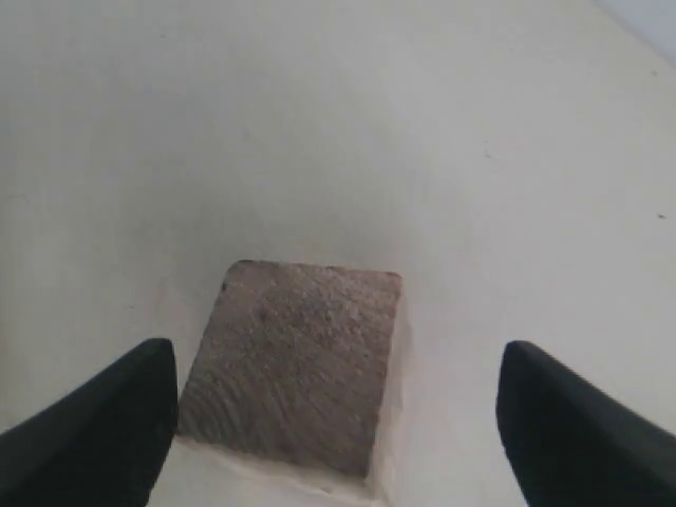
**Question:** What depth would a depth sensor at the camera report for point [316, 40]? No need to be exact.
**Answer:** Approx. 272 mm.

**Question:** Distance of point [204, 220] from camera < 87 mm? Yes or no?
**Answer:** No.

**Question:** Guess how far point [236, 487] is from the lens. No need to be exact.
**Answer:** Approx. 161 mm.

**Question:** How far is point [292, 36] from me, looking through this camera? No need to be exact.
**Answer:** Approx. 274 mm.

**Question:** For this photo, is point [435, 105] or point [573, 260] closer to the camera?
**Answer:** Point [573, 260].

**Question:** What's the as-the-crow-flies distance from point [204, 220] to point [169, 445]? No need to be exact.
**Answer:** Approx. 114 mm.

